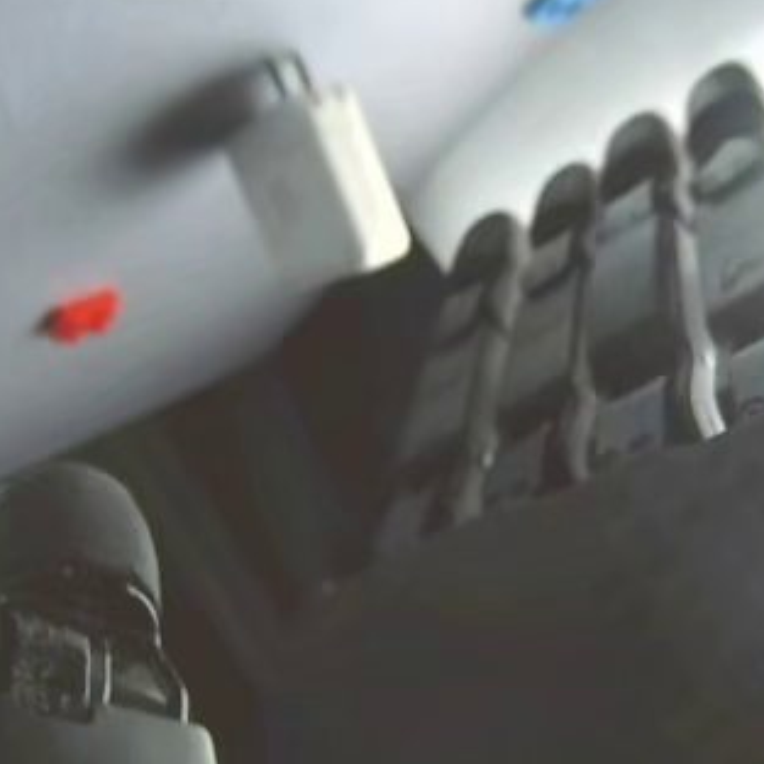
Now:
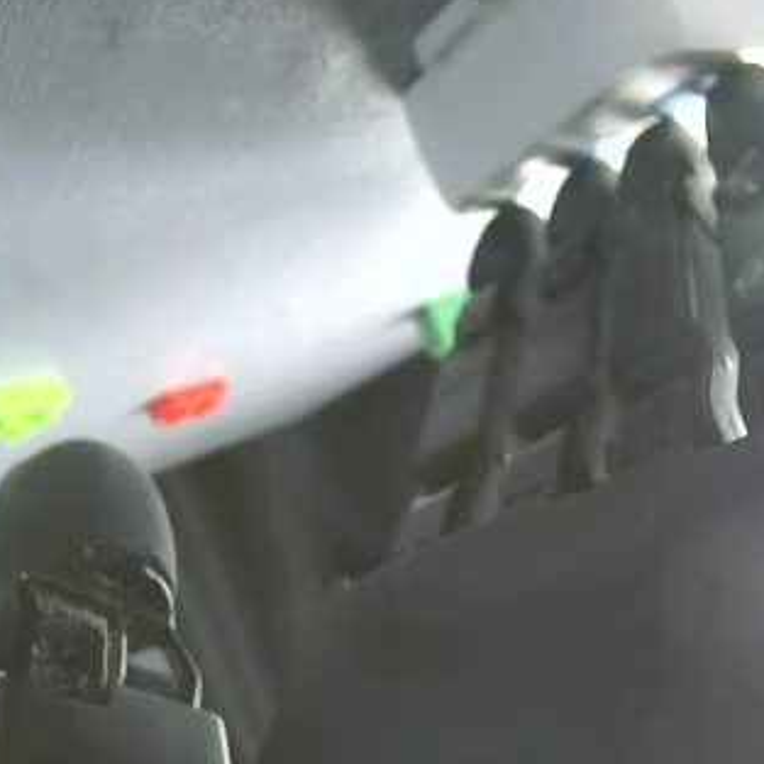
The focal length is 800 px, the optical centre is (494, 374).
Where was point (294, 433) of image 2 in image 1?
[256, 383]
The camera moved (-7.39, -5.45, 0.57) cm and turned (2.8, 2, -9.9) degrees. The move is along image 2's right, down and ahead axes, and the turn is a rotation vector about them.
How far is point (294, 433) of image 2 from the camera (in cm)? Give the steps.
In image 1: (256, 383)
Lens distortion: small
Without the rotation = (256, 383) rotated by (-2.8, -2, 9.9) degrees = (224, 378)
Shift in x = 224 - 294 = -70 px
Pixels from centre = 224 - 494 = -270 px
Depth = (focal length * move right - pixels from centre * move ahead) / shift = (800 * (-7.39) - (-270) * 0.57) / (-70) = (-5912 - (-153.9)) / (-70) = -5758.1 / (-70) = 82.3 cm
